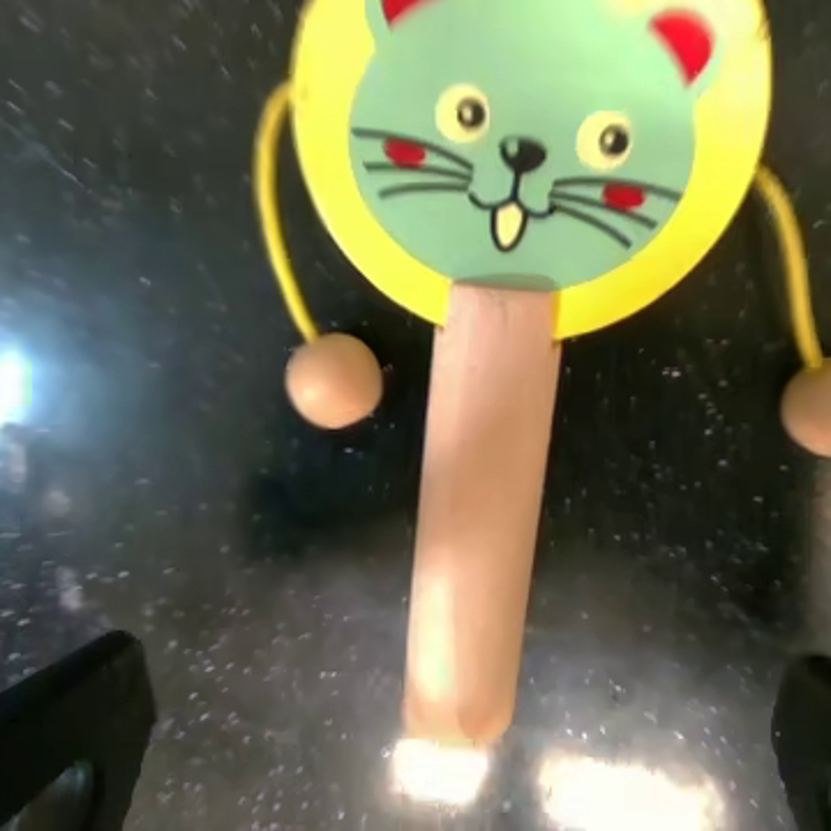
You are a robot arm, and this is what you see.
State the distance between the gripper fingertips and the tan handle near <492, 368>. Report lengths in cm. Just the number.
4.2

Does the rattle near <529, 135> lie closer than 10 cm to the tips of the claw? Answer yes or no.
Yes

